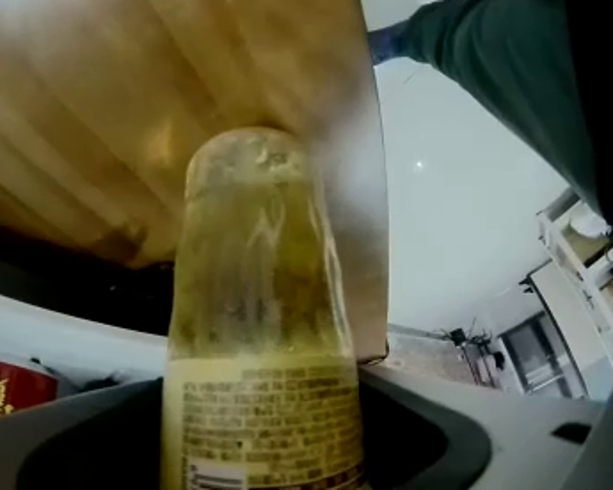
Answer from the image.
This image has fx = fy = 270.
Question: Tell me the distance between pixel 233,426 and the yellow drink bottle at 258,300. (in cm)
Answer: about 4.0 cm

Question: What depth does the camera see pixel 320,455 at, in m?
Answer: about 0.071 m

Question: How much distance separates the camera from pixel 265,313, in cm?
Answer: about 8.5 cm

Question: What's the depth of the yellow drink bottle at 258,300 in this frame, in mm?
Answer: about 87 mm

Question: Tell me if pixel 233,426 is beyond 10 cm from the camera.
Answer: no

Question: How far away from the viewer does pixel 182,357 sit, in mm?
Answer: about 81 mm

